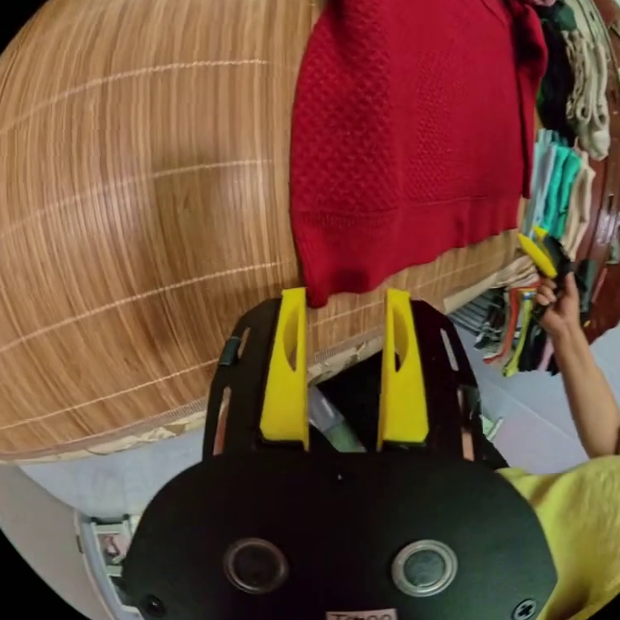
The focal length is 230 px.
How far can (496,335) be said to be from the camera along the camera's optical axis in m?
0.917

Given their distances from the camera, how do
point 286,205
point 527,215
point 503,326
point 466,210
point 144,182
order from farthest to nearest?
1. point 503,326
2. point 527,215
3. point 466,210
4. point 286,205
5. point 144,182

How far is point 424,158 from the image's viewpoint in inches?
8.75

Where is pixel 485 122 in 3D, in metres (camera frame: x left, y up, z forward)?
(-0.291, 0.323, 0.242)

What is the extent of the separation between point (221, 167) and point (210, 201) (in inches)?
1.07

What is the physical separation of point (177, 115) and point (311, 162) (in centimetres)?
11.4

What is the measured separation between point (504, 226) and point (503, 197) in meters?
0.083

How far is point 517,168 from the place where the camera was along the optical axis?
0.349 metres

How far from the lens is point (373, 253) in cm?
23.6

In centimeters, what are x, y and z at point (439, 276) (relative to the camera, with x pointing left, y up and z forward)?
(-22.8, 5.9, 36.8)

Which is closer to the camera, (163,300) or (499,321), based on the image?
(163,300)

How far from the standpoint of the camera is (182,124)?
121mm

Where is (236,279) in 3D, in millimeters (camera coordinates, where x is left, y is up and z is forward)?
(66, 27, 204)

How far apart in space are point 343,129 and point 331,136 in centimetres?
1.2

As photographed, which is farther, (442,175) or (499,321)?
(499,321)

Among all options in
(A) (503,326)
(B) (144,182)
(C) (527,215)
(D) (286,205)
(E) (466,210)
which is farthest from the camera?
(A) (503,326)

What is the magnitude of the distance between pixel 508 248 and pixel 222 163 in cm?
73.1

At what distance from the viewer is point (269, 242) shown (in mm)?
202

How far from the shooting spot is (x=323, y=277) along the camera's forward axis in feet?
0.771

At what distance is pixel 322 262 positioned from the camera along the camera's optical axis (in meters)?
0.226

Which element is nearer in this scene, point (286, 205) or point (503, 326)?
point (286, 205)

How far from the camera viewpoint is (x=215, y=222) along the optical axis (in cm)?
17.1

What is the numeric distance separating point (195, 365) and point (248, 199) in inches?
6.46
